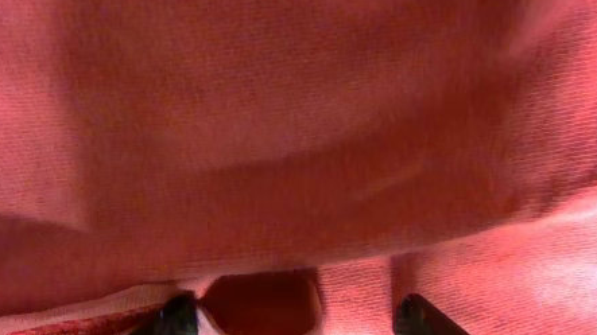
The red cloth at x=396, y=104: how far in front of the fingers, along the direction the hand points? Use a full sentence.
In the pointing direction, the distance still to close between the jaws and the red cloth is 0.4 in.
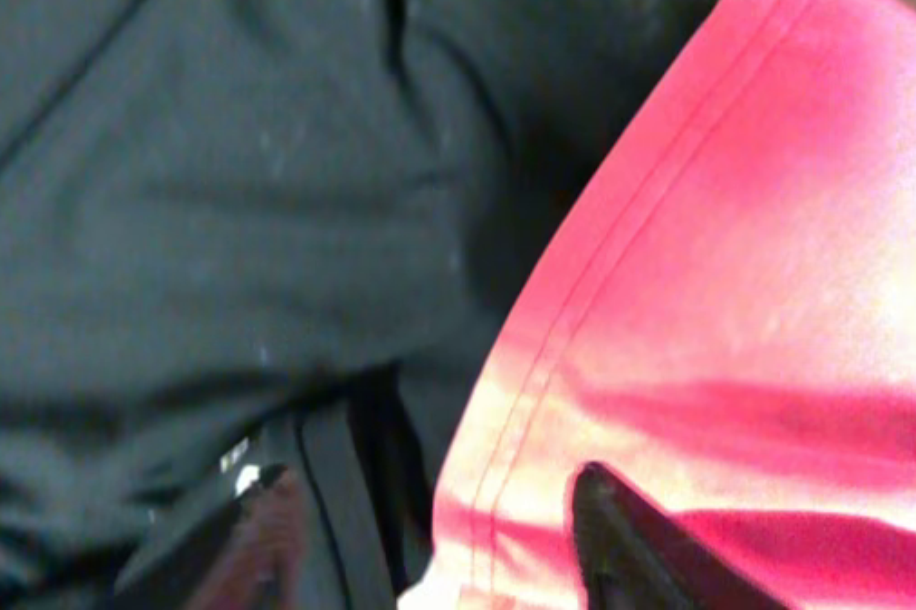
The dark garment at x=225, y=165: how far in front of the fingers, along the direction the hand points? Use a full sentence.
In the pointing direction, the distance still to close between the jaws and the dark garment is 4.5 in.
